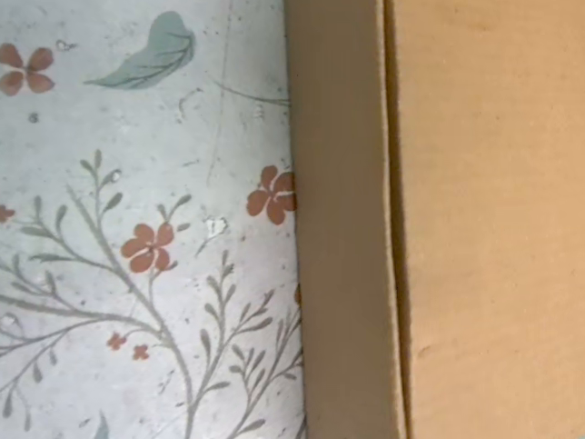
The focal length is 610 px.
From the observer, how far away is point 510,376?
175mm

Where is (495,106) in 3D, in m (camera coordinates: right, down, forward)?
(0.058, -0.030, 0.169)

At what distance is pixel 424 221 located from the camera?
159mm

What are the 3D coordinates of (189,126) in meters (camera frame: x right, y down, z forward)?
(-0.026, -0.025, 0.187)

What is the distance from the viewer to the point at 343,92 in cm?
16.9

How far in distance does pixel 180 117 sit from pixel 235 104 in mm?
16

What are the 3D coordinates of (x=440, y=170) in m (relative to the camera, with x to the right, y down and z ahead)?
(0.039, -0.012, 0.160)

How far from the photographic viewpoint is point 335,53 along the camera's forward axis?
0.17m

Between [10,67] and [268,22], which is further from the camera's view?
[268,22]

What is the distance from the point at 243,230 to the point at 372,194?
49 mm

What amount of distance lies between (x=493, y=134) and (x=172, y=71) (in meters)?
0.09

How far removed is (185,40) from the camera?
0.19 m

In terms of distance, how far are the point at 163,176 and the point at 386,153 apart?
0.06 m

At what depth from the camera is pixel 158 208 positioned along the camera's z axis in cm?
18.5

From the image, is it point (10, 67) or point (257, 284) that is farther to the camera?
point (257, 284)

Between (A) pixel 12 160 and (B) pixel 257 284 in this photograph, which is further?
(B) pixel 257 284

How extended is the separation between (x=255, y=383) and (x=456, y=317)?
6.5cm

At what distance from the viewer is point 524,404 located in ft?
0.58

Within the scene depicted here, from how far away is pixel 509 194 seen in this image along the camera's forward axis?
0.17m

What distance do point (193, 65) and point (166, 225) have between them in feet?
0.14

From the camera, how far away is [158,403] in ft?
0.62
